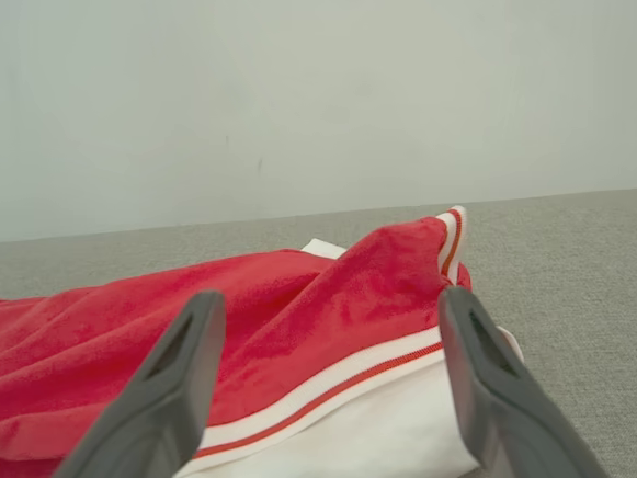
Under 100 cm from the camera, the spot at pixel (317, 26)? Format: JSON
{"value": true}
From this vantage point, how far off is the spot at pixel (408, 136) in cm? Format: JSON
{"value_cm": 63}
Give me the depth of the spot at pixel (399, 258). Use cm. Format: JSON
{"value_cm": 24}
Tell which is farther away: the spot at pixel (543, 99) or the spot at pixel (160, 213). Format: JSON
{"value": "spot at pixel (160, 213)"}
From the viewpoint of this shot, is the spot at pixel (417, 166) under 100 cm away? Format: JSON
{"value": true}
depth from camera for the spot at pixel (157, 16)
Use cm. Format: JSON
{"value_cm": 61}
